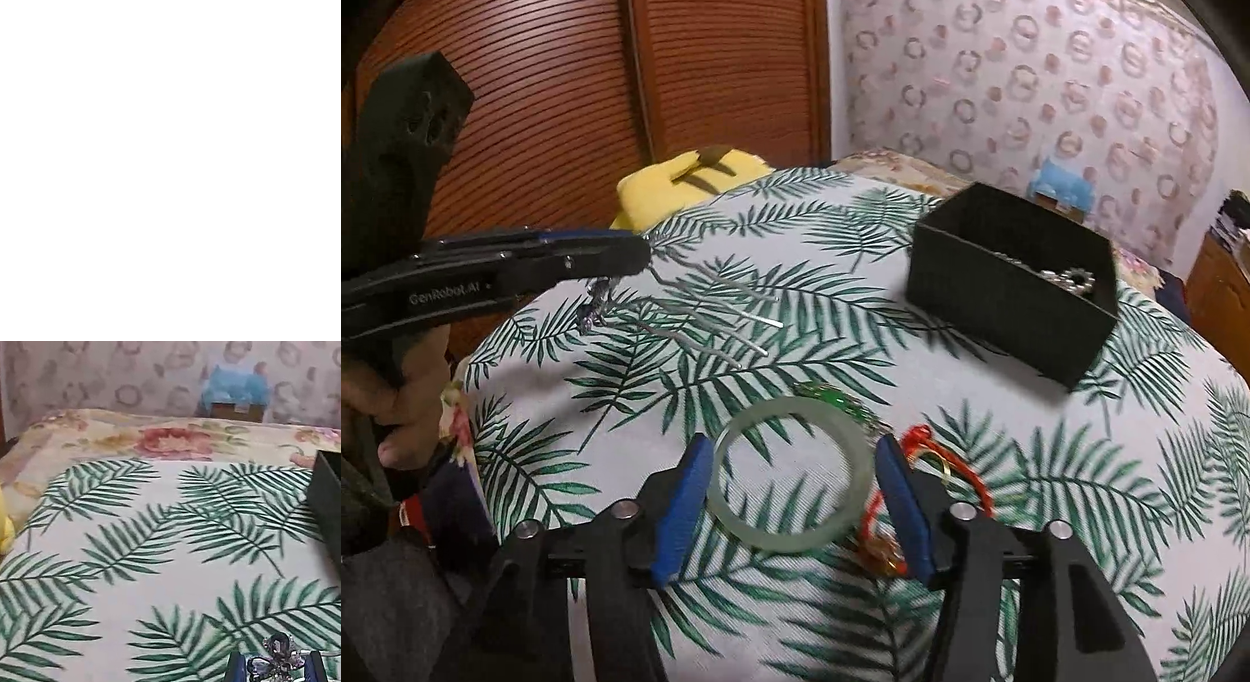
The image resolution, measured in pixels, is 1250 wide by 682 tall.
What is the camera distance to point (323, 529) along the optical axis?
0.295 metres

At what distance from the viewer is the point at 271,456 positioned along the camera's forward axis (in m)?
1.182

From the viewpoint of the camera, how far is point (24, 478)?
90.7cm

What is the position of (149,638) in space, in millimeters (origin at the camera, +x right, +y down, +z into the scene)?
(-15, 75, 210)

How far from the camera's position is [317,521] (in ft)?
1.010

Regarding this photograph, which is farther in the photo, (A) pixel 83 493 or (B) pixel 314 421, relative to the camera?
(B) pixel 314 421

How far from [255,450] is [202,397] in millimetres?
993

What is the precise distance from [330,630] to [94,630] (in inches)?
6.02

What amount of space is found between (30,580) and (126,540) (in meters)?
0.085

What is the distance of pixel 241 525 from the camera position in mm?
312

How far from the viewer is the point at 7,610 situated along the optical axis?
0.761ft

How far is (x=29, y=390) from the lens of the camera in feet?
6.703

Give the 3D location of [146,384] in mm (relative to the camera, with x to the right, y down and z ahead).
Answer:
(-178, -749, 2062)

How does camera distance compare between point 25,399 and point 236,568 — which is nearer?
point 236,568

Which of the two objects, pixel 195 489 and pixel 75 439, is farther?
pixel 75 439

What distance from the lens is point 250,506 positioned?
0.339 m

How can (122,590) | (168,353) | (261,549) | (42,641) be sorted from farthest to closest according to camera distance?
(168,353)
(261,549)
(122,590)
(42,641)

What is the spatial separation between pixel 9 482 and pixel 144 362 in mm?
1378

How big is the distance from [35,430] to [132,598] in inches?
47.85

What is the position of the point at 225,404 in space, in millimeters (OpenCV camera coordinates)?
(275, -592, 1933)

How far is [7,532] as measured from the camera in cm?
66.2

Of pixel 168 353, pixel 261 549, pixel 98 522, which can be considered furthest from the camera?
pixel 168 353

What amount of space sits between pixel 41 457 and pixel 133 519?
2.714ft
